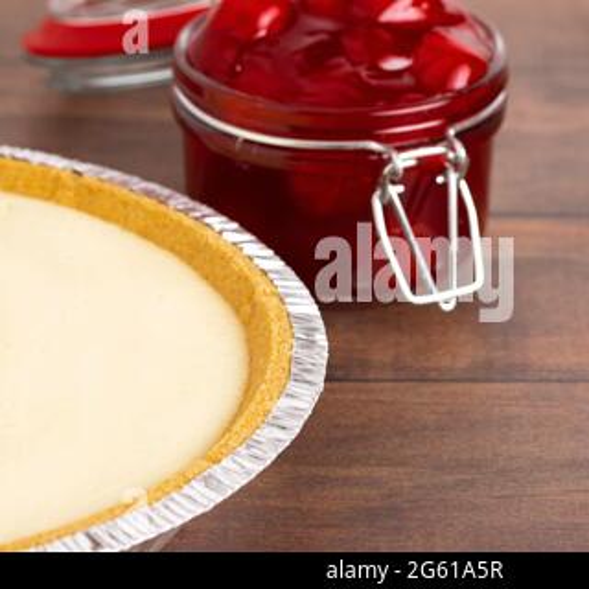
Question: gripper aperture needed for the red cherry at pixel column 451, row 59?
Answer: ~21 mm

